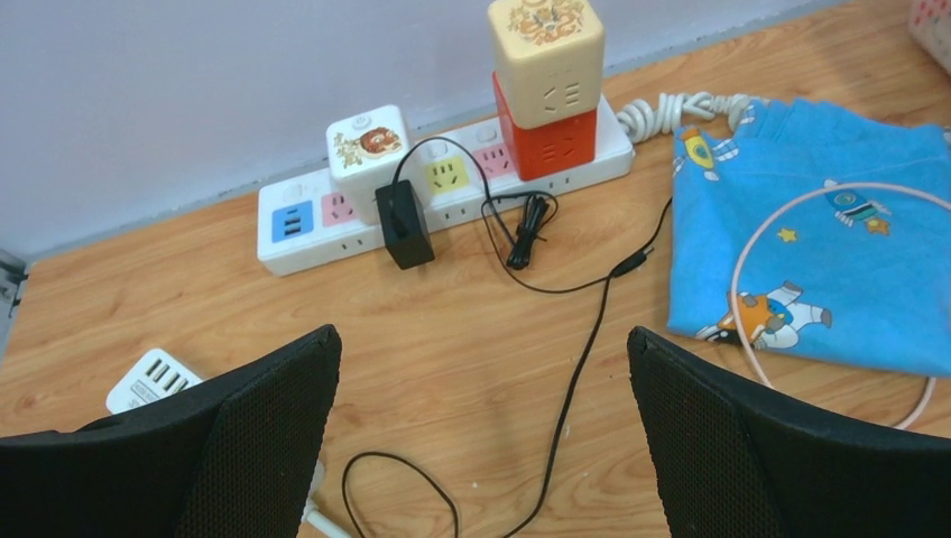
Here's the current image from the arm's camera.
**Question:** Suppose the white adapter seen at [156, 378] and the black plug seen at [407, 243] switched positions. On which side of the white adapter would the black plug then be, left or right?
a. left
b. right
**Answer:** a.

**Question:** To approach the white adapter from the side away from the black plug, do I come in from the right or left, in the camera view?
a. right
b. left
**Answer:** b.

**Question:** Does dragging the white power strip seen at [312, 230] leftward take it away from the middle of the image?
a. no
b. yes
**Answer:** b.

**Question:** Trimming one side off the image so that the white power strip stays in, which side goes, the left or right?
a. right
b. left
**Answer:** a.

**Question:** Turn the image a quarter turn counterclockwise. Which of the white adapter or the white power strip would then be further right?
a. the white adapter
b. the white power strip
**Answer:** a.

